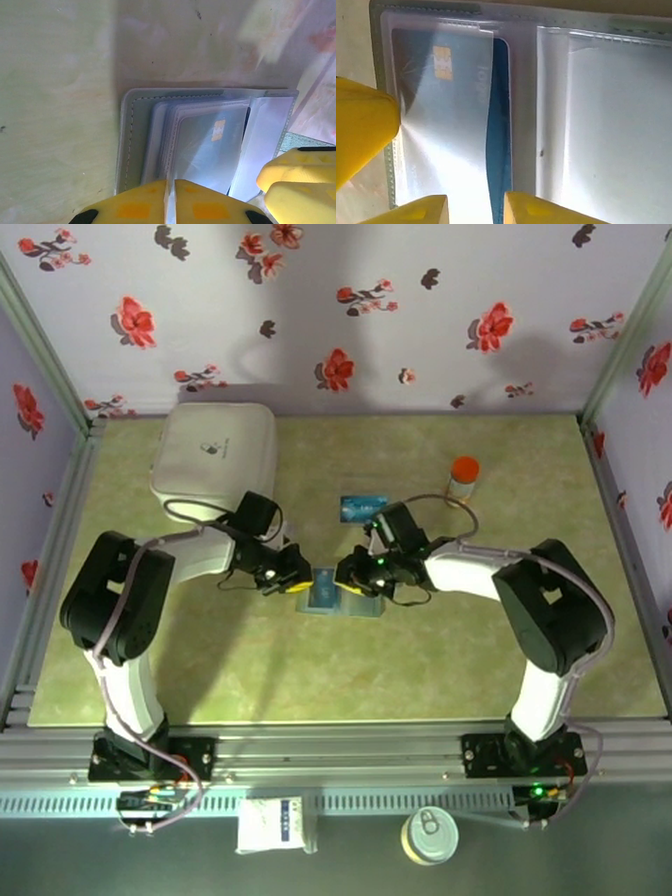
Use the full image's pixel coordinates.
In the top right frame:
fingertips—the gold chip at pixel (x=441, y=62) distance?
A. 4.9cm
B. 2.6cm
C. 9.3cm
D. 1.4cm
A

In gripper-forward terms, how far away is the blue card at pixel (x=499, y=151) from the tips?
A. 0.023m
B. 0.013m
A

